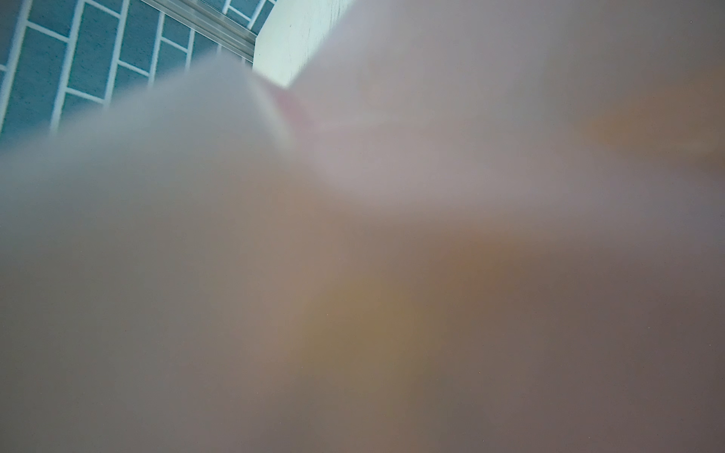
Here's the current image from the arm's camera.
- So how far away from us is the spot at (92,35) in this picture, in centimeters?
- Roughly 35.5 cm.
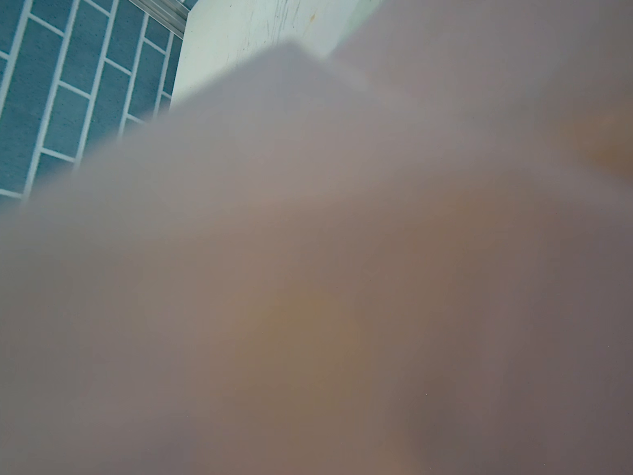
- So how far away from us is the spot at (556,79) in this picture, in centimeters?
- Roughly 10.8 cm.
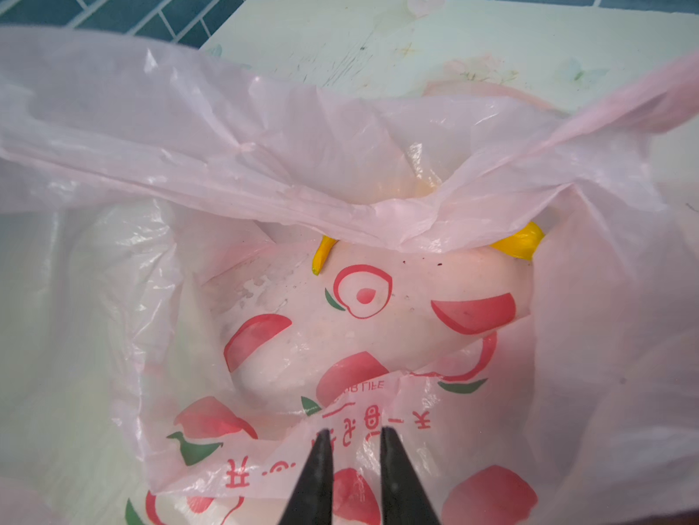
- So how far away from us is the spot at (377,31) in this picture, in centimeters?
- Roughly 42.0 cm.
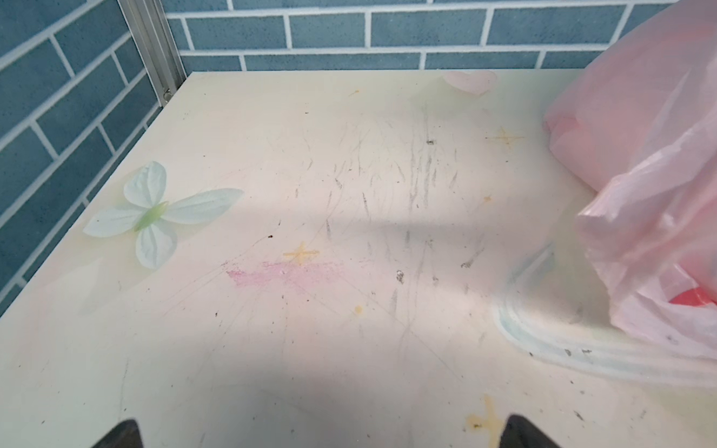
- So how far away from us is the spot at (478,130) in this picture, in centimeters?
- Roughly 33.0 cm.
